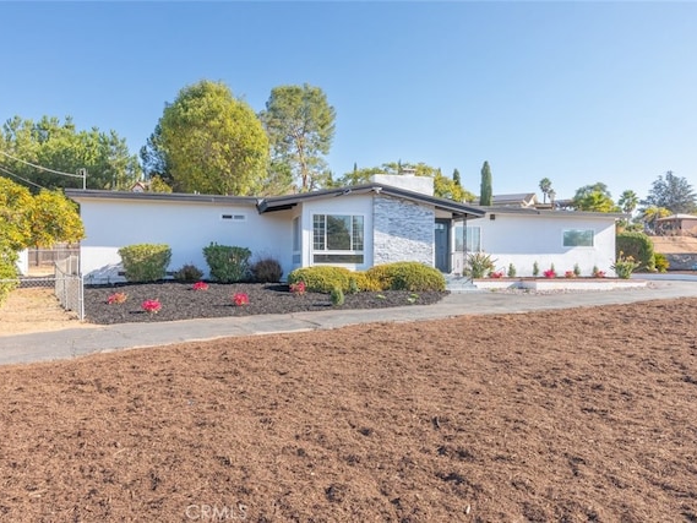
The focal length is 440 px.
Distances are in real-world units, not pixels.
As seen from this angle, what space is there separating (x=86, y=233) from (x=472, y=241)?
1527 cm

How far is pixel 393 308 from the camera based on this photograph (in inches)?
452

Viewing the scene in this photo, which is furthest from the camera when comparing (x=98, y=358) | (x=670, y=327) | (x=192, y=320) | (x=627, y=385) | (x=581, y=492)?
(x=192, y=320)

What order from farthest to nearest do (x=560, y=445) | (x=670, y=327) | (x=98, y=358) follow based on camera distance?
(x=670, y=327), (x=98, y=358), (x=560, y=445)

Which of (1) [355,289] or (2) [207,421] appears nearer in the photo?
(2) [207,421]

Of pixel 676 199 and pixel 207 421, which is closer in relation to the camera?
pixel 207 421

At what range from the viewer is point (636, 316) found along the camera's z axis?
330 inches

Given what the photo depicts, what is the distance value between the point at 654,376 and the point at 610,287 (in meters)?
13.7

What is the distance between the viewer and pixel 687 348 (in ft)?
19.5

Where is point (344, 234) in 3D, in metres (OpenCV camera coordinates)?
(-0.13, -0.94, 15.04)

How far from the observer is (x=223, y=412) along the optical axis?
3890 mm

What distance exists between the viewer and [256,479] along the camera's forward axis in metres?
2.74

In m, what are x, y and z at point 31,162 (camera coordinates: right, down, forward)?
(-21.59, -6.76, 29.63)

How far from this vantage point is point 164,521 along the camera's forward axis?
7.67ft

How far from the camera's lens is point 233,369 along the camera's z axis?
5.27m

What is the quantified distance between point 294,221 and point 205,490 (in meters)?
14.5

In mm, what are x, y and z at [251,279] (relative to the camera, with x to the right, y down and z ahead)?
(-3497, 658, 15707)

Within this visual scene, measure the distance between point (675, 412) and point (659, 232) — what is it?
57.6 meters

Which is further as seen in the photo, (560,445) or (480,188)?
(480,188)

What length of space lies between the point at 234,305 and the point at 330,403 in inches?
297

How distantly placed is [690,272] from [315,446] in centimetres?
3076

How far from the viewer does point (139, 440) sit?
10.9 feet

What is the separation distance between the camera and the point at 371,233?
1516 centimetres
